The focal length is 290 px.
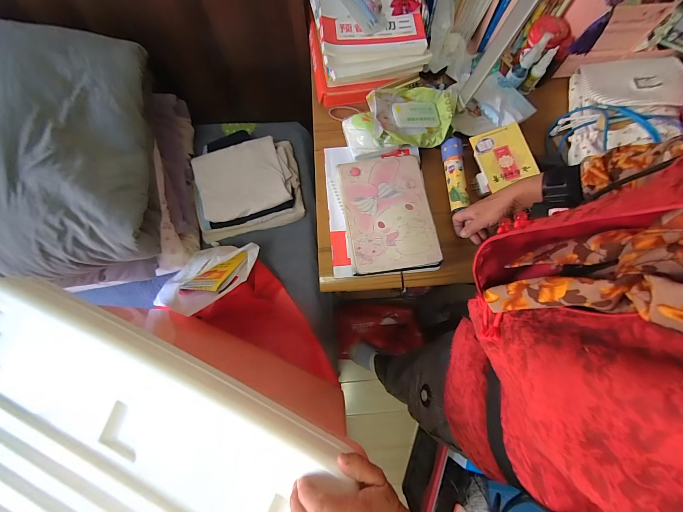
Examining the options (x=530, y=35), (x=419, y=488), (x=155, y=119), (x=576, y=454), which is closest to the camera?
(x=576, y=454)

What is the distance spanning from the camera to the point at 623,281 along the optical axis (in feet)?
0.610

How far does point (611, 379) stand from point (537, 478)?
18.9 cm

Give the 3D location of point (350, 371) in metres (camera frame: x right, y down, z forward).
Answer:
(0.039, 0.507, 1.265)

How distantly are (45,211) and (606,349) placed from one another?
2.535ft

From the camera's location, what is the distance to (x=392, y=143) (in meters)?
0.621

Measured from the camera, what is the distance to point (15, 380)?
1.287 ft

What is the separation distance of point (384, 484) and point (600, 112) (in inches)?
32.08

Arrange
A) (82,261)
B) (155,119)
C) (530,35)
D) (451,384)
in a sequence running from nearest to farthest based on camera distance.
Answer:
(451,384) < (82,261) < (530,35) < (155,119)

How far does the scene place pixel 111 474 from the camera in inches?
14.11

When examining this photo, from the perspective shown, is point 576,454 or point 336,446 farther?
point 336,446

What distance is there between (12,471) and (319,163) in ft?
2.167

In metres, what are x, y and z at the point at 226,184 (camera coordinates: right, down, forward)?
(-0.314, -0.195, 0.790)

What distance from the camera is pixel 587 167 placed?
40.7cm

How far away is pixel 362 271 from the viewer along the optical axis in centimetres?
55.1

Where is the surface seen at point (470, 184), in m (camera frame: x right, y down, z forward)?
(0.280, -0.156, 0.629)

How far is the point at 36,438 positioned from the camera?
1.217ft

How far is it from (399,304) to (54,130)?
3.425 ft

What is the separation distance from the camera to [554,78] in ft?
2.326

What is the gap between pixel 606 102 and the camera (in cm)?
61.9

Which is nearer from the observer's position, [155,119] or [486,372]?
[486,372]

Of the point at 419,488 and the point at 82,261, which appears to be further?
the point at 419,488

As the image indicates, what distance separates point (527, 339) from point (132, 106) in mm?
775
